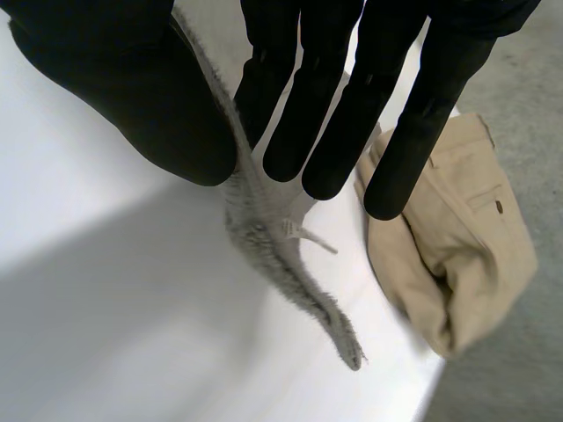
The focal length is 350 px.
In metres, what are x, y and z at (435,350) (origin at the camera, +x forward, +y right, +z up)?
(0.321, 0.146, -0.133)

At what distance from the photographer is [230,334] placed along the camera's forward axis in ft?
0.82

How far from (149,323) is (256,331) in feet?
0.25

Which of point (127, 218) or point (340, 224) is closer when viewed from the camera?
point (127, 218)

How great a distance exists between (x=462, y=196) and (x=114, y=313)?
333mm

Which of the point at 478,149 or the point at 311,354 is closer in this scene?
the point at 311,354

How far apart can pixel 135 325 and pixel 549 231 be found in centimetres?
75.1

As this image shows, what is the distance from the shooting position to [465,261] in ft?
1.07

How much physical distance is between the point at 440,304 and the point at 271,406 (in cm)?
18.3

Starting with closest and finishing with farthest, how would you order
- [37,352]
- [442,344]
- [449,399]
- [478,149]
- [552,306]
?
[37,352]
[442,344]
[478,149]
[552,306]
[449,399]

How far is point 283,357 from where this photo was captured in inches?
10.38

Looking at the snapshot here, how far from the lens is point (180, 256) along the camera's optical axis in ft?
0.81

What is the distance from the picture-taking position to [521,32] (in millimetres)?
557

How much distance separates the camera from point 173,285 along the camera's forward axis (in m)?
0.24

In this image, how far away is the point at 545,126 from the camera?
591 millimetres

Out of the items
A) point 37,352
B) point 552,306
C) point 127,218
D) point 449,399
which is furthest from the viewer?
point 449,399

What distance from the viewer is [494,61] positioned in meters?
0.59

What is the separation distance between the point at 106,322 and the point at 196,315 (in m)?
0.06

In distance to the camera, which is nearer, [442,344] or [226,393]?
[226,393]

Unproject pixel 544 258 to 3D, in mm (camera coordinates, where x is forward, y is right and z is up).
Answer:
(685, 530, -102)

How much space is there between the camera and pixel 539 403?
83.3 centimetres

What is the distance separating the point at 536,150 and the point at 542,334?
42.2cm

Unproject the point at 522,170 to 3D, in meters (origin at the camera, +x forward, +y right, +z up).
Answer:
(0.643, 0.456, 0.070)
